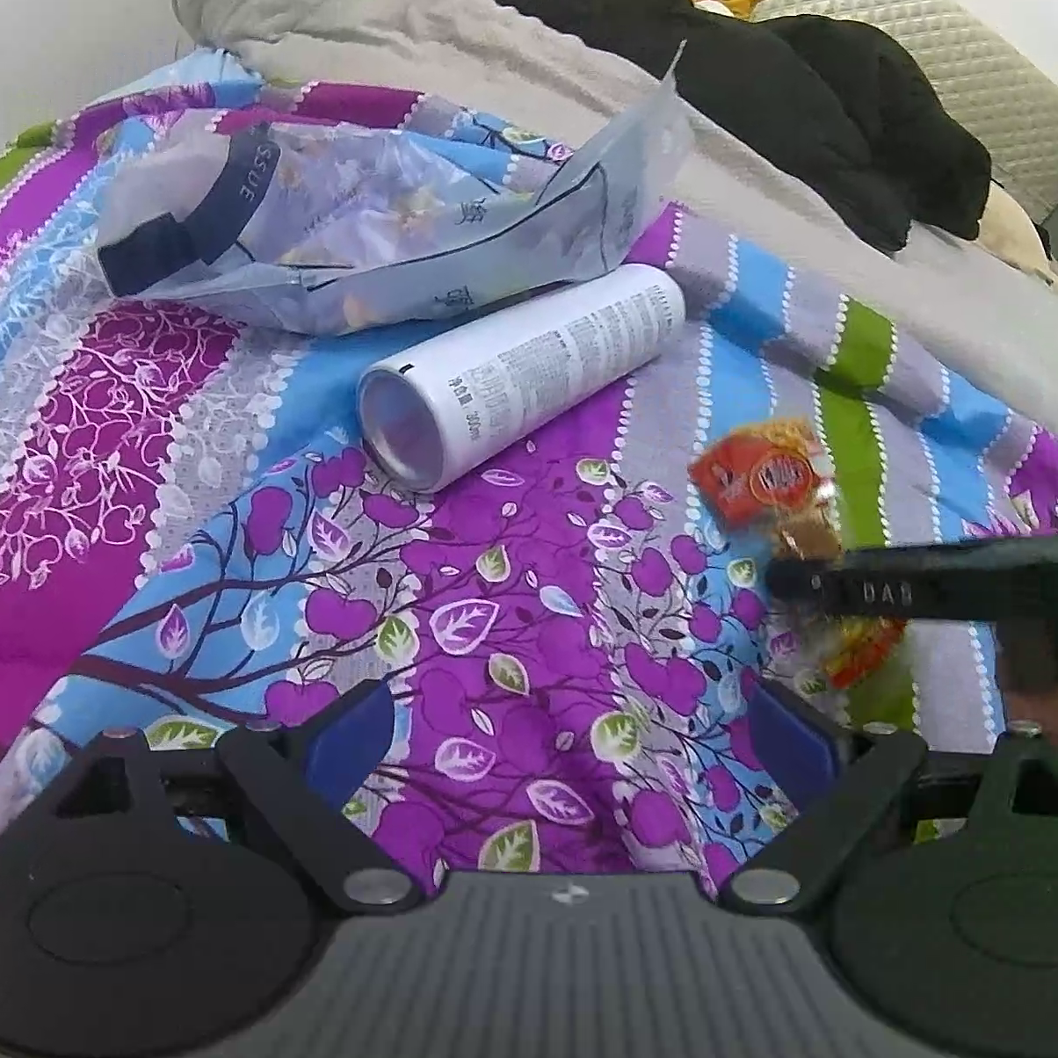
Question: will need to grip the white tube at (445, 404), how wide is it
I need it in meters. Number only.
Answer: 0.053

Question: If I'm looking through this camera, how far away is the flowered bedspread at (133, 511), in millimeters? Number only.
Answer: 199

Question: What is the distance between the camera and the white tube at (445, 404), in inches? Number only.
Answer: 9.5

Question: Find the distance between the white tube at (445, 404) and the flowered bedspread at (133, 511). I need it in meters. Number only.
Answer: 0.125

